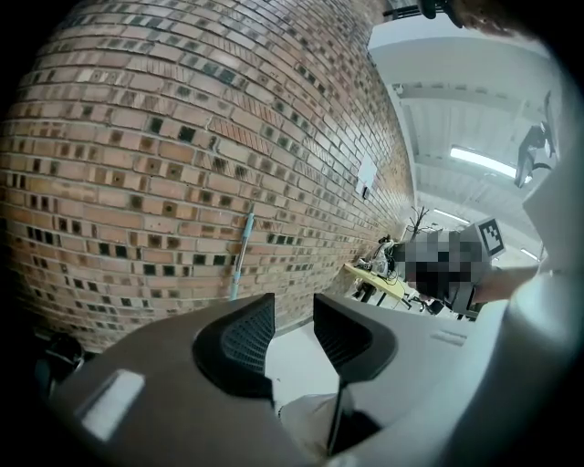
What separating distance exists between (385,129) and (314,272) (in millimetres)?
1437

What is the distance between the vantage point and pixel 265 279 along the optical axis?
2.386 ft

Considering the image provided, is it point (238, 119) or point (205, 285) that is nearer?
point (238, 119)

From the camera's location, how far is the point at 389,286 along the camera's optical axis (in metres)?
1.024

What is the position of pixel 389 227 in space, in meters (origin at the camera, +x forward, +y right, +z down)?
(2.008, 1.587, -0.044)

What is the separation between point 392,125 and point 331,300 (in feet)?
5.873

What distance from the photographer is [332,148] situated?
67.6cm

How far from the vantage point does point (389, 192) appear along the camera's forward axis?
1.478m

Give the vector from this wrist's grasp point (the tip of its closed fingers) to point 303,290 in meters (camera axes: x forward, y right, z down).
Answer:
(0.908, 0.072, 0.417)

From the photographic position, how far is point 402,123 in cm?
119.5

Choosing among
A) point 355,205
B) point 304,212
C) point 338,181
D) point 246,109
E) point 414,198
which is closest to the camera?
point 246,109

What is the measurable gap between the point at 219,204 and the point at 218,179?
9.1cm

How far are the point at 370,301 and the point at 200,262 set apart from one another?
2538 millimetres

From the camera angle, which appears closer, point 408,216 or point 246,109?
point 246,109

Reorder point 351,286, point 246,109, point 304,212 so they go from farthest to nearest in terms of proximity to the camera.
point 351,286
point 304,212
point 246,109

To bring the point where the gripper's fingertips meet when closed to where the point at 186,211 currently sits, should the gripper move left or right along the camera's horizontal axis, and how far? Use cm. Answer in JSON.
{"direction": "left", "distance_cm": 36.7}

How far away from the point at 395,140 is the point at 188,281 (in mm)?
2111

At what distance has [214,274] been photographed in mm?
535

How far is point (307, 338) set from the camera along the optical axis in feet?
3.727

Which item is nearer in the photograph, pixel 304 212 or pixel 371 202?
pixel 304 212

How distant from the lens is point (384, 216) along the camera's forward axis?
5.403ft

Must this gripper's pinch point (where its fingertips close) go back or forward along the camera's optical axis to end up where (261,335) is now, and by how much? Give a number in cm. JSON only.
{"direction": "back", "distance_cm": 2.5}

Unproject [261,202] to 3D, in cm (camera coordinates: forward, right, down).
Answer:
(55.5, -13.1, -11.7)

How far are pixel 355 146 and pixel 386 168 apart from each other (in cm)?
69.7

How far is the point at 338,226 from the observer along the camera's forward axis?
0.978m

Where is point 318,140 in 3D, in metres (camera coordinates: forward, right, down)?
(0.604, 0.127, -0.447)

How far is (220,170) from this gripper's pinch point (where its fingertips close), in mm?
474
